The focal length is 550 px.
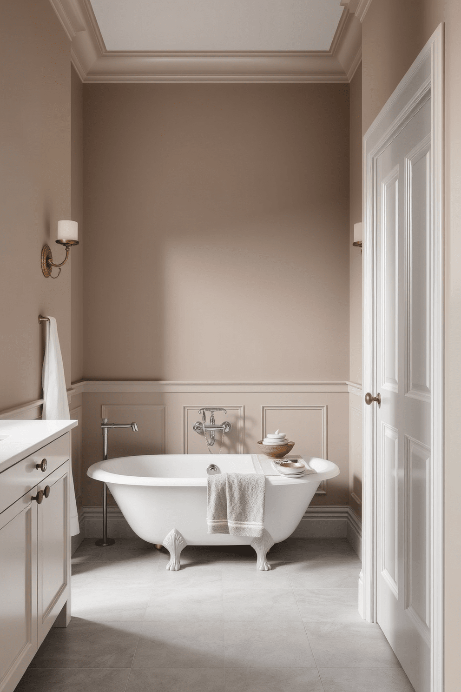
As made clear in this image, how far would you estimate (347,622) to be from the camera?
254 cm

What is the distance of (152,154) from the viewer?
377cm

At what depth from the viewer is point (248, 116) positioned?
377 centimetres

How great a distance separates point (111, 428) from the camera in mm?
3736

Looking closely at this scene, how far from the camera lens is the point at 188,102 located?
3764 millimetres

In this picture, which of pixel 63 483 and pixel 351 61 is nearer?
pixel 63 483

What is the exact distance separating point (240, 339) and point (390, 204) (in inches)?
64.9

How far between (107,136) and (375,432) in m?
2.66

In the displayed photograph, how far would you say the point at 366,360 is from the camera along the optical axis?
259cm

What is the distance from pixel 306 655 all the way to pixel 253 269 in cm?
234

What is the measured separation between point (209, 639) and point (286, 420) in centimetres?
165

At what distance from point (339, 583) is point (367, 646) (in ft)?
2.16

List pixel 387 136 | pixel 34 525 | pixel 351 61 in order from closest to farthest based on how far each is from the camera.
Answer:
pixel 34 525 < pixel 387 136 < pixel 351 61

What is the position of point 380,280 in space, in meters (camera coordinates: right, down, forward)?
(0.68, -0.30, 2.50)

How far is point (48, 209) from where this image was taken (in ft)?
9.50

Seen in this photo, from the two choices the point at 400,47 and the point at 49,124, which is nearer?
the point at 400,47

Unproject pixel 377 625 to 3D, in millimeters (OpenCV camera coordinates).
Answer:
(666, 1268, 2518)

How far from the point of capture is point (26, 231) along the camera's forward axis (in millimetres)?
2613

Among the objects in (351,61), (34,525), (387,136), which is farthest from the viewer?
(351,61)

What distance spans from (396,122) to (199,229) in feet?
6.01

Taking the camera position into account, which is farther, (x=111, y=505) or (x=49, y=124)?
(x=111, y=505)

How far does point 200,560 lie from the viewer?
3260mm

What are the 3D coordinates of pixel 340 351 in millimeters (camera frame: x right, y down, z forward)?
(751, 40, 3773)
